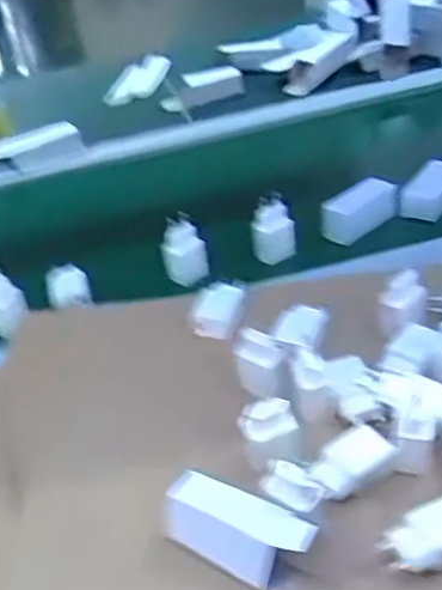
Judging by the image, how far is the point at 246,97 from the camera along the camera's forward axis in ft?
4.007

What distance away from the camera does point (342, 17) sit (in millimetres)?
1252

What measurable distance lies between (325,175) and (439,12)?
308mm

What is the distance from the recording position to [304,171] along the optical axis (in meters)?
1.272

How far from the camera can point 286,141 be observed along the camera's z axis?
119.3cm

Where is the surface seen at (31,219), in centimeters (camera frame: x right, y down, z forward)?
(-30.0, -11.9, 113.8)

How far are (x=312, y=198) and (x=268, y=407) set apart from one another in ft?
2.690

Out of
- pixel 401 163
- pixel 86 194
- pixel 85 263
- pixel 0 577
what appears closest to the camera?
pixel 0 577

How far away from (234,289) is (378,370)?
0.608 feet

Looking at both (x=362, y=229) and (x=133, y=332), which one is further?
(x=362, y=229)

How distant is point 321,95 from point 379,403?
705mm

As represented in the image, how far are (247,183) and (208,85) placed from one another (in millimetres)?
171

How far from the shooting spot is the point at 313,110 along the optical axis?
116.3cm

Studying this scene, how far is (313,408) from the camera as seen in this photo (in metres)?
0.619

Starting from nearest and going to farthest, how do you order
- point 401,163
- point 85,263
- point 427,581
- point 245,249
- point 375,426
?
1. point 427,581
2. point 375,426
3. point 245,249
4. point 85,263
5. point 401,163

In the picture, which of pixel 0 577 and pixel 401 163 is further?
pixel 401 163

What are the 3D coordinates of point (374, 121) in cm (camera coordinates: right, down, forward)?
(25.2, -28.4, 122.7)

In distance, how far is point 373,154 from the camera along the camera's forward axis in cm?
131.9

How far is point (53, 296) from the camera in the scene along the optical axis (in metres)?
0.837

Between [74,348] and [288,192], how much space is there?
65.6 centimetres

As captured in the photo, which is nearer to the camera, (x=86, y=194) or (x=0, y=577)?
(x=0, y=577)

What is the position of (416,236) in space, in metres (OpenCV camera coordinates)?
(0.240, -0.071, 0.909)

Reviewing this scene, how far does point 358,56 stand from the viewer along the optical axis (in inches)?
47.55
